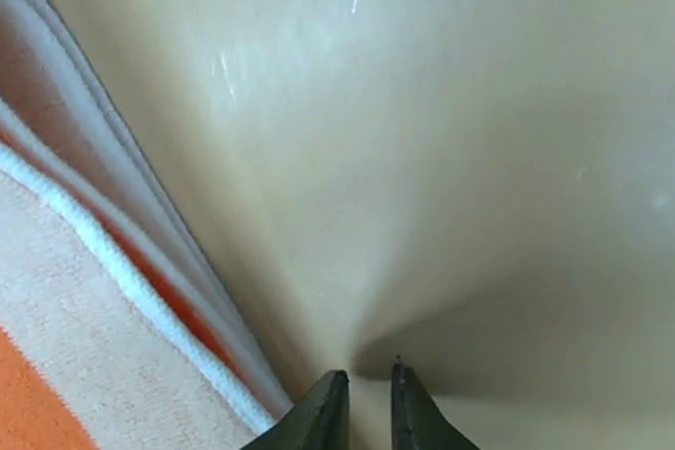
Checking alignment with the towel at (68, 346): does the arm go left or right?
left

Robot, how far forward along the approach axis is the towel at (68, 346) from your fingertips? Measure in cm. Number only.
1.1

